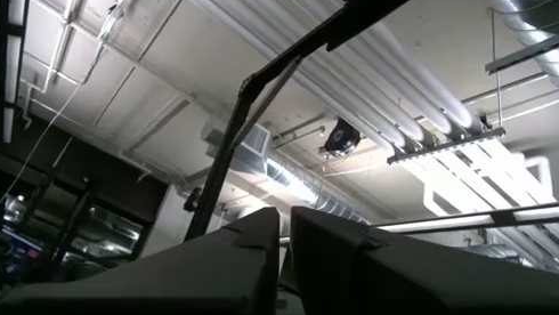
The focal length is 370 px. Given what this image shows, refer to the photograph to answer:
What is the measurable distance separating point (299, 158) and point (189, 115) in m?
1.207

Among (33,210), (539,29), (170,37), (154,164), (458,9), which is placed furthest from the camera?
(154,164)

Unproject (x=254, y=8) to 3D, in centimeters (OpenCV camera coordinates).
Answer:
(-13.6, -80.0, 198.4)

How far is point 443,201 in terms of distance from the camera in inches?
121.34

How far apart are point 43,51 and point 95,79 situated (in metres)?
0.506

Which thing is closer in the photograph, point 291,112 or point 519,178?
point 519,178

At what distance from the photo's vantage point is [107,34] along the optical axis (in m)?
2.941

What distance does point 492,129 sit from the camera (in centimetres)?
222.6

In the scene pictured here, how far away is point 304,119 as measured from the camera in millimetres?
3399

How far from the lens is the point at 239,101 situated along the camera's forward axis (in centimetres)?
103.7

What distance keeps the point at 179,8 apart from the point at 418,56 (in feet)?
5.319

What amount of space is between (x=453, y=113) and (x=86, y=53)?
3.058 meters

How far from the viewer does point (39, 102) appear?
4195mm

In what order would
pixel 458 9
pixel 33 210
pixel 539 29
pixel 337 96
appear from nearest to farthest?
1. pixel 539 29
2. pixel 458 9
3. pixel 337 96
4. pixel 33 210

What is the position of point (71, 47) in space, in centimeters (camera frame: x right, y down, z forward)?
(-190.9, -101.0, 323.6)

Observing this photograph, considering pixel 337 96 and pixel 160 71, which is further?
pixel 160 71

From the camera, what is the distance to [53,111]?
429.9 centimetres

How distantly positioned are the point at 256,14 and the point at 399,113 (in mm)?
1095

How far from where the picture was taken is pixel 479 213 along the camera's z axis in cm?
241.7

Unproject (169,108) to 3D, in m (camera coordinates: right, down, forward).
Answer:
(-1.116, -0.489, 3.661)

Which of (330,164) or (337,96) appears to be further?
(330,164)

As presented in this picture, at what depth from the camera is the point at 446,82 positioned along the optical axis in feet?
7.880

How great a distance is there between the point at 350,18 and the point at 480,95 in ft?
6.516
